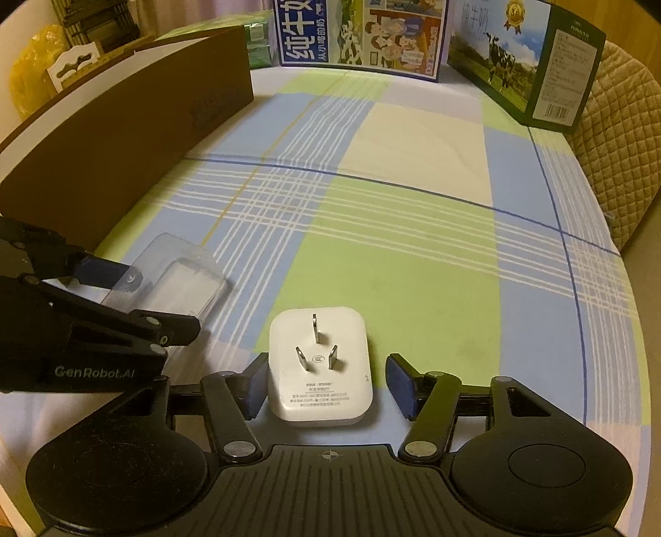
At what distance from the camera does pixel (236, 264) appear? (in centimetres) 21.4
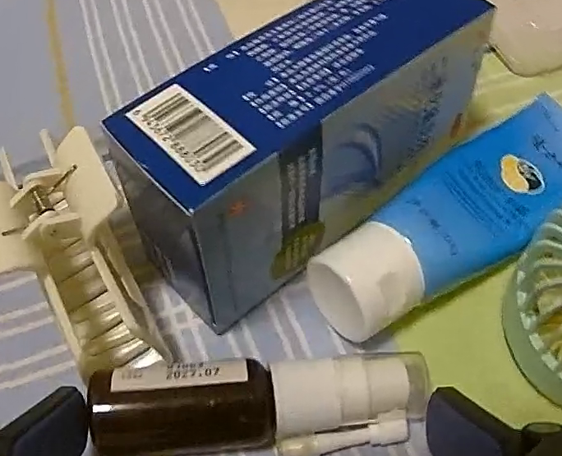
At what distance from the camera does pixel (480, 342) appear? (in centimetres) 18.2
